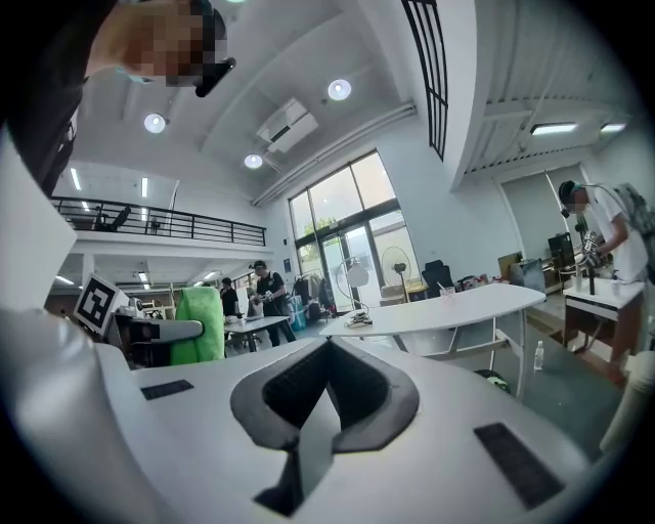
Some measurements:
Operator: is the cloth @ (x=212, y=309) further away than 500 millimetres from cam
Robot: no
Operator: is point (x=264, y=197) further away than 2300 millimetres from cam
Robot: yes
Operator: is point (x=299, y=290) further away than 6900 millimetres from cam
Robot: no
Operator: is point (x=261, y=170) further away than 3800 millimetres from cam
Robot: yes
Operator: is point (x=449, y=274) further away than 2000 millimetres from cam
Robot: yes
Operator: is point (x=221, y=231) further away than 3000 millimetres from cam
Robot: yes
